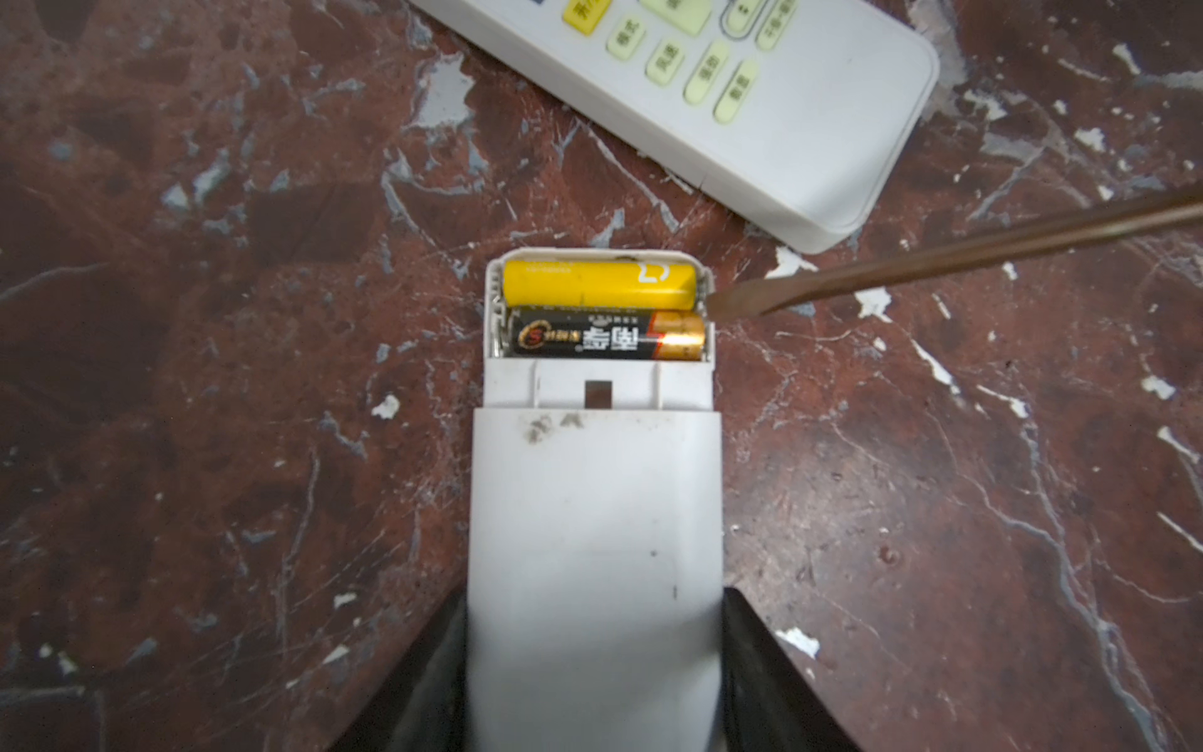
<question>If a cloth were dragged sideways across the view toward the right, which would be the final one it met, the black-and-gold battery at pixel 549,333 or the white remote control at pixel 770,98?</question>
<answer>the white remote control</answer>
<question>Told to pick the object farther right in the photo, which should the robot choose: the yellow battery at pixel 536,283 or the white remote control?</question>
<answer>the white remote control</answer>
<question>Which has less clearance from the photo's bottom edge, the white remote control or the black-and-gold battery at pixel 549,333?</question>
<answer>the black-and-gold battery</answer>
<question>Reading the image line by line, starting at the top like a page of text, which of the white remote control or the black-and-gold battery at pixel 549,333 comes later?</question>
<answer>the black-and-gold battery</answer>
